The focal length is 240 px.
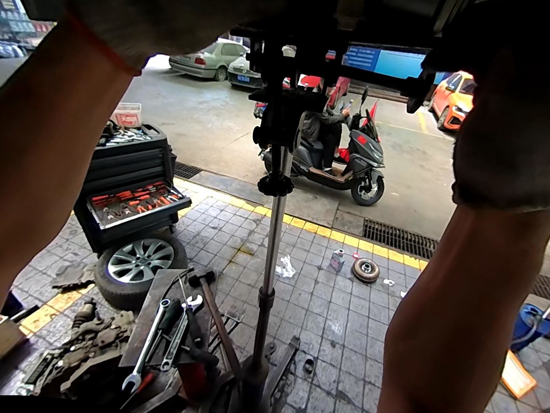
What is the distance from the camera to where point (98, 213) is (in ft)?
5.034

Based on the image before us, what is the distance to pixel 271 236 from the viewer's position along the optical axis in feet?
1.902

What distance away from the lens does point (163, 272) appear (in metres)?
0.981

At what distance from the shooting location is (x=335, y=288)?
2.014 metres

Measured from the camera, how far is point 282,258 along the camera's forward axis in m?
2.206

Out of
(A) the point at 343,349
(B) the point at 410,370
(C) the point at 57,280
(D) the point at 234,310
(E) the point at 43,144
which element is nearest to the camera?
(E) the point at 43,144

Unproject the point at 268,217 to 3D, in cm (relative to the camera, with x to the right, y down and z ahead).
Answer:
(-7.4, 12.2, 268.1)

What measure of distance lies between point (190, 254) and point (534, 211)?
7.390ft

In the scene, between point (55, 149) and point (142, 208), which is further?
point (142, 208)

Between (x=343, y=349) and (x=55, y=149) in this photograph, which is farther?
(x=343, y=349)

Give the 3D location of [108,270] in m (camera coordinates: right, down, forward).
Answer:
(-1.156, 0.448, 1.655)

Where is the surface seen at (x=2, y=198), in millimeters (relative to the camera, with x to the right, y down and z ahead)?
(-220, -6, 192)

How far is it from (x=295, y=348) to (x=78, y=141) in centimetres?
162.1

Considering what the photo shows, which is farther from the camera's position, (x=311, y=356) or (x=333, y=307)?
(x=333, y=307)

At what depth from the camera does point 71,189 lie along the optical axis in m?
0.225

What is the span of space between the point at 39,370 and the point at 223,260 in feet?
4.120

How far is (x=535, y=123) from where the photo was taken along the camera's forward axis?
128 mm

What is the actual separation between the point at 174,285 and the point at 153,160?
4.105 feet

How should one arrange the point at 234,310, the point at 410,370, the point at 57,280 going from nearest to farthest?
the point at 410,370 → the point at 234,310 → the point at 57,280

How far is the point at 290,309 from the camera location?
71.44 inches

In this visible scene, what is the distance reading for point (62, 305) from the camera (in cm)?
162.4

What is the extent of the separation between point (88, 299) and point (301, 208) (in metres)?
2.112

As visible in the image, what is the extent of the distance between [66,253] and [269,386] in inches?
76.76
